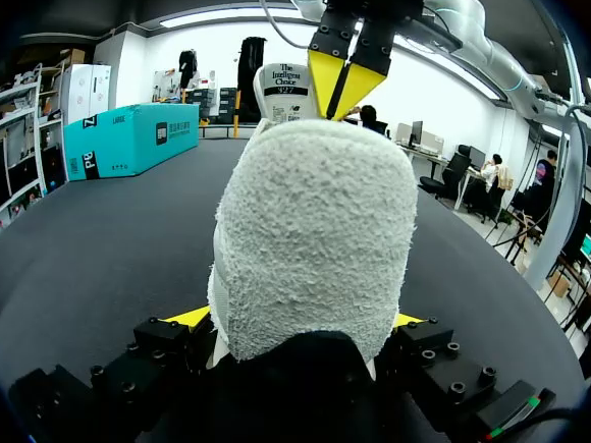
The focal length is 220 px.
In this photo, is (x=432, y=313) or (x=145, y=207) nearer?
(x=432, y=313)

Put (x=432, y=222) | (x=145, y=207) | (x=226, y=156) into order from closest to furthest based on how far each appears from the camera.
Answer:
(x=145, y=207)
(x=432, y=222)
(x=226, y=156)

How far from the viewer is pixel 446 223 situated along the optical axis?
32.4 centimetres

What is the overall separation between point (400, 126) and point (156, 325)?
372.6cm

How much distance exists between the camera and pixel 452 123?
2.913m

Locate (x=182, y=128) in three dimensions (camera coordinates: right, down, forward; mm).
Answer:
(-343, -287, 551)

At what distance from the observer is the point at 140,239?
0.183 meters

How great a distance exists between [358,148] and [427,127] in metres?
4.073

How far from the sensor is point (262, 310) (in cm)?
5.5

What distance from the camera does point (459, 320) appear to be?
0.434 ft

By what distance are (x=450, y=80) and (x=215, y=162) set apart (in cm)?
441.6

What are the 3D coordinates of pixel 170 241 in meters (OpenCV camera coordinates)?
(-0.125, 0.020, 0.189)

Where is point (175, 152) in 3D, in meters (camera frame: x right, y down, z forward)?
(-0.346, -0.204, 0.533)

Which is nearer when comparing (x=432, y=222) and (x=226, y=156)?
(x=432, y=222)

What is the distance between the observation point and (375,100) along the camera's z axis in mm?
2783

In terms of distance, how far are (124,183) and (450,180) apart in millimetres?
3317

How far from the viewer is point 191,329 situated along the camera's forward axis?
0.073m

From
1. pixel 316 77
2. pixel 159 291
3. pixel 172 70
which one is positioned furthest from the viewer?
pixel 172 70

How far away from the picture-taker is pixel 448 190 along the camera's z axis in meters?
2.524

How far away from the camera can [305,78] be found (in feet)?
0.453

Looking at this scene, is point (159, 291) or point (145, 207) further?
point (145, 207)

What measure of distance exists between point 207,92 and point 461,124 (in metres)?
4.369

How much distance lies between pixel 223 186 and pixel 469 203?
14.820 ft
